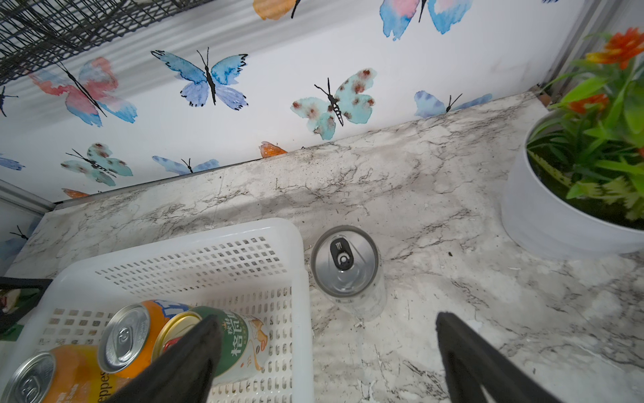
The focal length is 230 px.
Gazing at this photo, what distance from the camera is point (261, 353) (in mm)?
265

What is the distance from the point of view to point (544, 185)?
200 mm

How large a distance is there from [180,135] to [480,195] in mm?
531

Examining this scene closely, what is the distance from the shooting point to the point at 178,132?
1.441 ft

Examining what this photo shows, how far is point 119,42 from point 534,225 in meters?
0.57

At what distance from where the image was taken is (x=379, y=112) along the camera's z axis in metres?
0.41

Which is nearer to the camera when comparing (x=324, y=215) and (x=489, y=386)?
(x=489, y=386)

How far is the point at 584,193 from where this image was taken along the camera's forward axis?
0.566 feet

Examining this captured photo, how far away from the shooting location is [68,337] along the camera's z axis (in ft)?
0.89

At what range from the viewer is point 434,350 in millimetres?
247

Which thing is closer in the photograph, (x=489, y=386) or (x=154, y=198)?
(x=489, y=386)

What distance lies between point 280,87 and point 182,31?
0.15m

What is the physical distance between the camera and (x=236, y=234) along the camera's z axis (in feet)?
0.86

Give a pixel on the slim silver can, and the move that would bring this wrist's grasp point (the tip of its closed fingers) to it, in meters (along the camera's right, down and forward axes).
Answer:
(344, 265), offset (0.015, -0.005, 0.076)

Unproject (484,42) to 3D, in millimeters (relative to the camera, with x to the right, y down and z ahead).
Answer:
(239, -219, 334)

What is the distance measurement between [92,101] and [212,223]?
0.28 meters

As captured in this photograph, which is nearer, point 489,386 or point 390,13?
point 489,386

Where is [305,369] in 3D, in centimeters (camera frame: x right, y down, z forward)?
(-1.4, 12.4, 17.8)
